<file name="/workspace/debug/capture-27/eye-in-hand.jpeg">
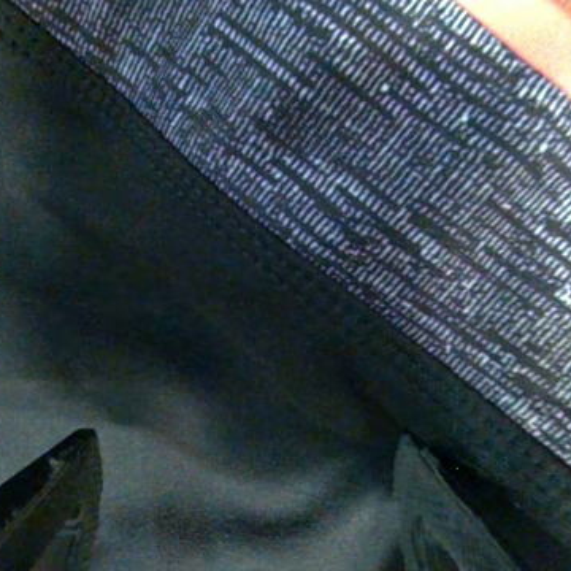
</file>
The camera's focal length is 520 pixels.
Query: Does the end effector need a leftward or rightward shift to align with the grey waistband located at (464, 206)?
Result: right
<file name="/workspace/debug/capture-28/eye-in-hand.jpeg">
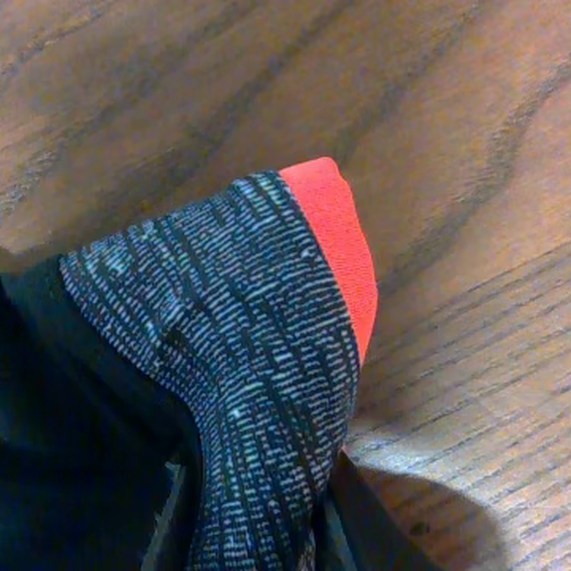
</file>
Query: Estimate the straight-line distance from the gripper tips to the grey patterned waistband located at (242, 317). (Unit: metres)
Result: 0.032 m
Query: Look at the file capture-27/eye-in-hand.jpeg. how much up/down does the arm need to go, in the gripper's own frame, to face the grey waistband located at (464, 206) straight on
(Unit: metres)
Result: up by 0.048 m
